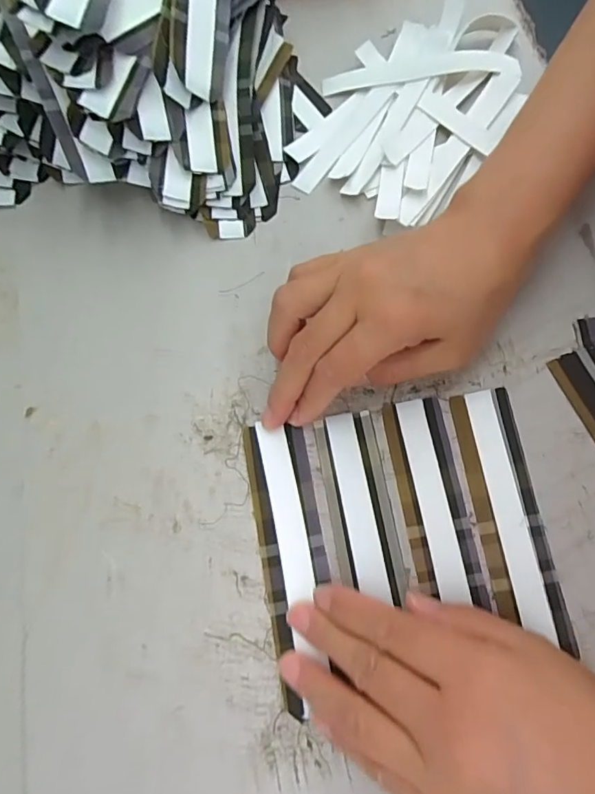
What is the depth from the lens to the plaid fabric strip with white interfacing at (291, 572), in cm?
25.0
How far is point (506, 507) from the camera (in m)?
0.26
